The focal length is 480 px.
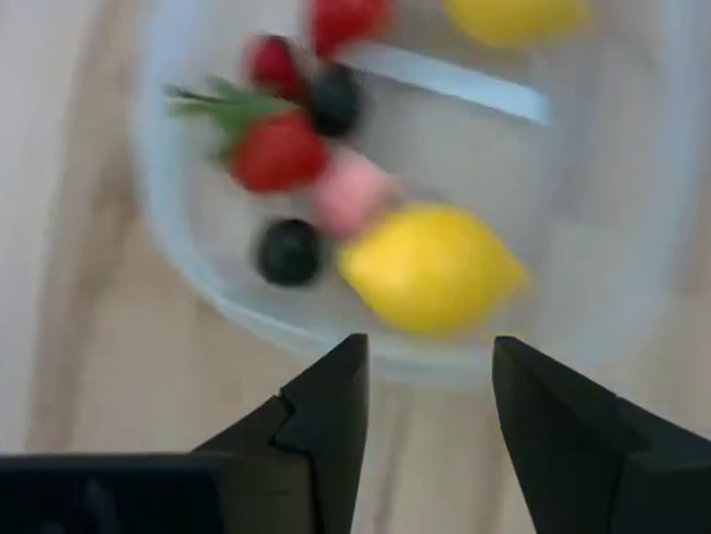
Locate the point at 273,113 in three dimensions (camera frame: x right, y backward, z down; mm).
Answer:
(-32, -194, -61)

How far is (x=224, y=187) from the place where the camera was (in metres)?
0.24

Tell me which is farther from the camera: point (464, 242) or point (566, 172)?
point (566, 172)

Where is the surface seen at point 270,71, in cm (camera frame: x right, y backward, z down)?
(-3.5, -20.3, -8.1)

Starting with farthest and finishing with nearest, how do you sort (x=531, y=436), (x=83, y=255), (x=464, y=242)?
(x=83, y=255)
(x=464, y=242)
(x=531, y=436)

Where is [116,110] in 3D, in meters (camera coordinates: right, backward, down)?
(-0.115, -0.240, -0.076)

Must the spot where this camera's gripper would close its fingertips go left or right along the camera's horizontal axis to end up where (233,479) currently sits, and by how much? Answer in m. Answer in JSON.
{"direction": "left", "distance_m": 0.027}

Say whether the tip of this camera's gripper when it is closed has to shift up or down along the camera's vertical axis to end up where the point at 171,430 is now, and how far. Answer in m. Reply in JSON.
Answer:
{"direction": "down", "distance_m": 0.054}

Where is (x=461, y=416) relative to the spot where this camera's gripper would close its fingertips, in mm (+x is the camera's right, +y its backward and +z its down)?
(34, -121, 52)

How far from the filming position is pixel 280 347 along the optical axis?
22.9 centimetres

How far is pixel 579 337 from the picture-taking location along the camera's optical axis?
23.7 centimetres

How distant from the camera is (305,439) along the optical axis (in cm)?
6.1

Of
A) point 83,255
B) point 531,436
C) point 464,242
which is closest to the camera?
point 531,436

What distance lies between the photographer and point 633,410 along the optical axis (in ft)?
0.22

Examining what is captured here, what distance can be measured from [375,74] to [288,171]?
0.08 meters

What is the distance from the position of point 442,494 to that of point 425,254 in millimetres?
123

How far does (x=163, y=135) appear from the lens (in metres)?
0.24

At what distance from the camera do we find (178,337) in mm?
227

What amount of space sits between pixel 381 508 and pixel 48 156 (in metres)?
0.23

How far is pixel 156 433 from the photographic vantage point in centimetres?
22.2

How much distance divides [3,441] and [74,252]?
8.7 centimetres

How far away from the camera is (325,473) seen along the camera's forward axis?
6.4 centimetres

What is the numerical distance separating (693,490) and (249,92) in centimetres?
20.2

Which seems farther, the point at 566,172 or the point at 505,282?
the point at 566,172

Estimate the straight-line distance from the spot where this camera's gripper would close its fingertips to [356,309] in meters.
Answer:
0.13

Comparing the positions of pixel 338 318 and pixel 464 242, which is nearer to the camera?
pixel 464 242

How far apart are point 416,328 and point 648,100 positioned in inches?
7.71
